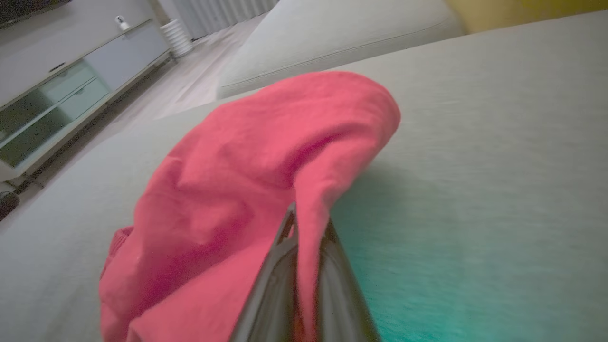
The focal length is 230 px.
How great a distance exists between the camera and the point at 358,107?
0.324ft

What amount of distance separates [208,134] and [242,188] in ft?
0.112

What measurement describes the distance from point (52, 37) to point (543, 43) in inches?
118.90

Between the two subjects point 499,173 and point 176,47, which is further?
point 176,47

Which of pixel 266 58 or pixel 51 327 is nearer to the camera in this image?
pixel 51 327

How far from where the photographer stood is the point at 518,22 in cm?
33.2

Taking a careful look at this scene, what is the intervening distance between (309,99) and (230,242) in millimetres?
78

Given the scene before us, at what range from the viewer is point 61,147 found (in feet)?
5.458

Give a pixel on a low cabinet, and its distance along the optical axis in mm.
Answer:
(71,86), 1706 mm

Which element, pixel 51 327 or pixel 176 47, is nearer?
pixel 51 327

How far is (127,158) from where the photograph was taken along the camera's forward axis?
319 millimetres

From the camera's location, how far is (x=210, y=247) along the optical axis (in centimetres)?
11.5

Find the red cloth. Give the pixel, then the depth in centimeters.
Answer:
[256,161], 10.9 centimeters

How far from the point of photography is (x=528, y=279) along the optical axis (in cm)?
9.3

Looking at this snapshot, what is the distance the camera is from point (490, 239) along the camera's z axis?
0.347ft

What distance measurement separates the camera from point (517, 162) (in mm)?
124

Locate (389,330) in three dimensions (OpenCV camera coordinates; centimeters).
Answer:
(3.6, 5.9, 9.8)

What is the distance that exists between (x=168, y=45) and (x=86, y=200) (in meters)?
3.145

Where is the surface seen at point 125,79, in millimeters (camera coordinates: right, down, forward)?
(-1651, -1026, 2102)
